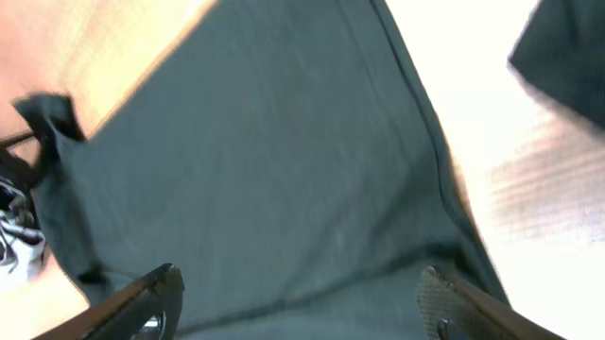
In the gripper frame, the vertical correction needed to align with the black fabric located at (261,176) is 0.038 m down.
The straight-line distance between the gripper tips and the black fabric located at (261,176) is 0.160 m.
